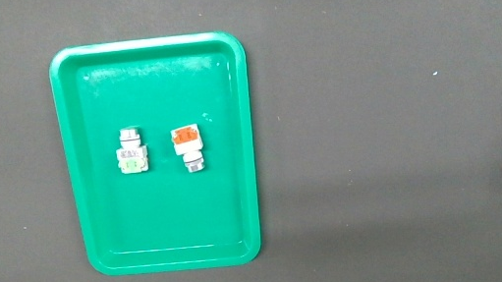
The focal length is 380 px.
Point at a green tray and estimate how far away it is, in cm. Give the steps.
Position in the image: (164, 217)
Endpoints: (145, 40), (168, 270)
Apparent size = √((168 − 145)² + (270 − 40)²) = 231 px
True size ≈ 33.0 cm
Distance from the camera = focal length × true size / apparent size = 380 × 33.0 / 231 = 54.3 cm
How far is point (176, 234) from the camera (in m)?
0.59
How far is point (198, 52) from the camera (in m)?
0.52
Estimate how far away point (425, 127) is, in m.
0.55
